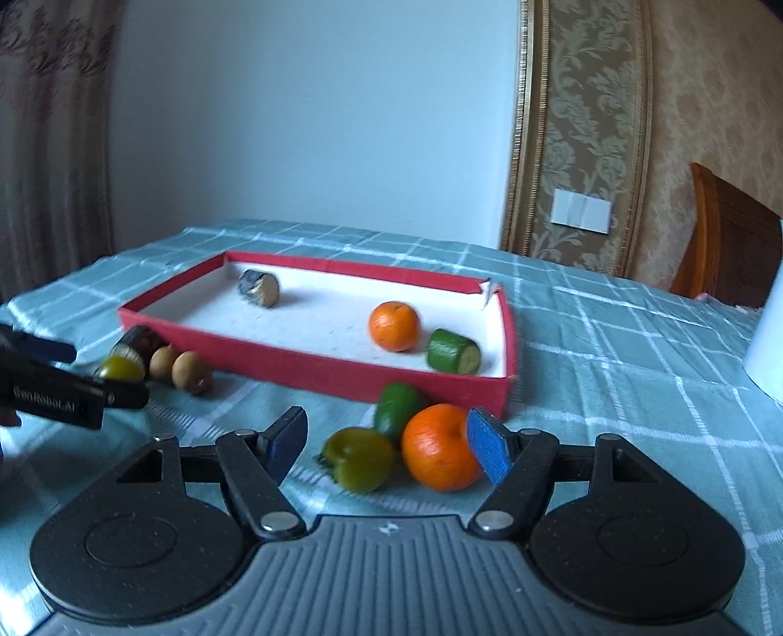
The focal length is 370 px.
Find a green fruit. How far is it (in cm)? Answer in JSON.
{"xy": [357, 456], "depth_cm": 15.6}
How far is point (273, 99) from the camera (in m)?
0.795
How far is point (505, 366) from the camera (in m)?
0.245
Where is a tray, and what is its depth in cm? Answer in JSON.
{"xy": [281, 350], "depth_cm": 22.1}
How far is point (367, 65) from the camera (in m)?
0.750
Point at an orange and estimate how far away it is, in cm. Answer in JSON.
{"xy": [439, 458], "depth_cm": 15.6}
